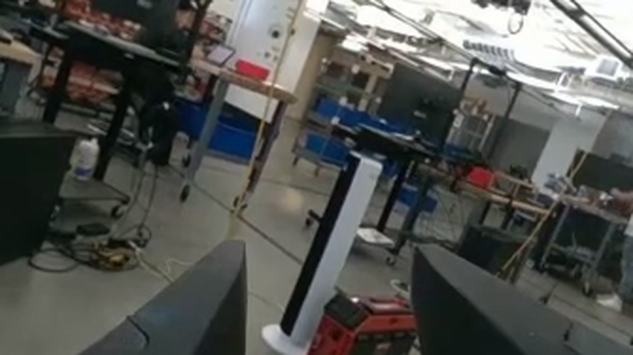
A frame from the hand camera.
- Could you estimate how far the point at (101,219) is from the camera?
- 275.5 cm
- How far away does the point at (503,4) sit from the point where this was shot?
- 484.4 cm
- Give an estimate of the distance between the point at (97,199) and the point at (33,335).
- 122.7 cm
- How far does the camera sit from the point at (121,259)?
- 243.5 cm
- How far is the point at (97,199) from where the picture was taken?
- 293.4 cm
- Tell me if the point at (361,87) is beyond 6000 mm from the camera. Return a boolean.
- False
